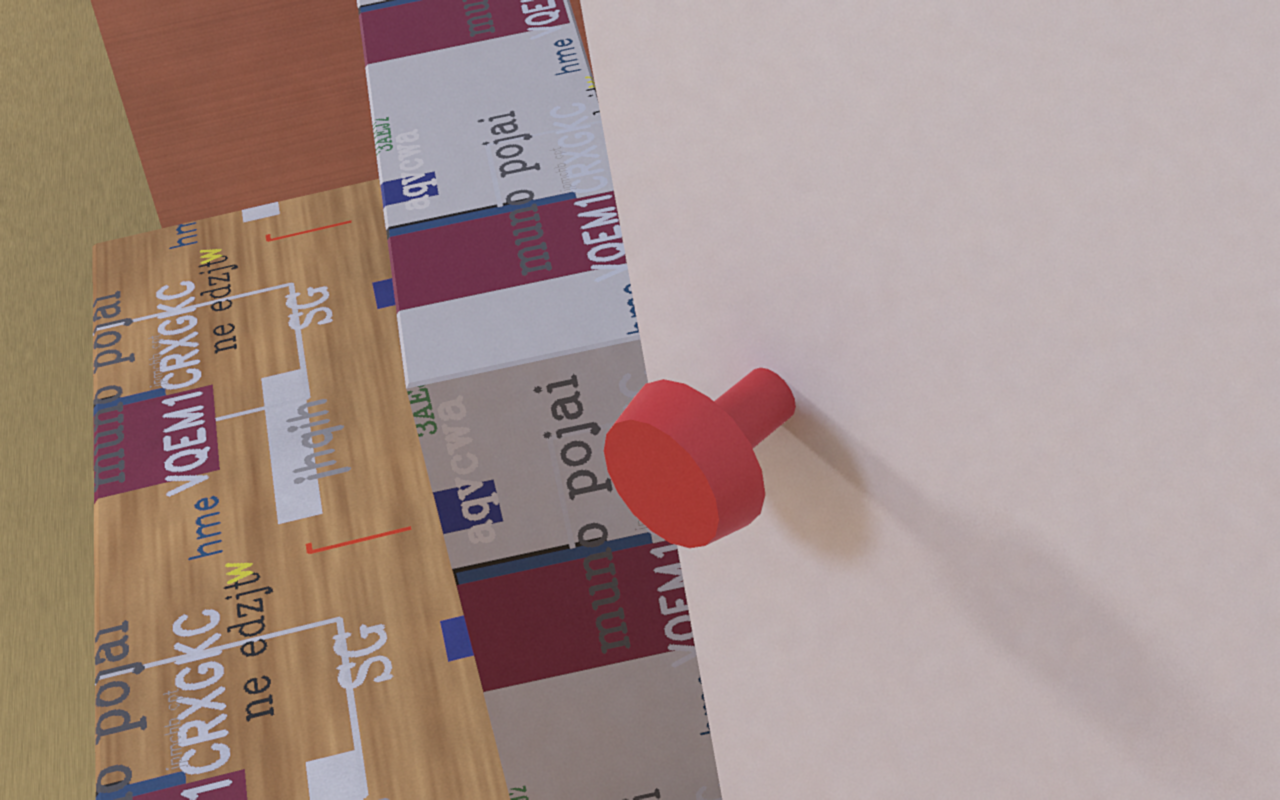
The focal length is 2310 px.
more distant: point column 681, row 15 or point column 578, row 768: Point column 578, row 768
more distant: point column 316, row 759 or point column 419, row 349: Point column 316, row 759
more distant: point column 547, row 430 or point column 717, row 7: Point column 547, row 430
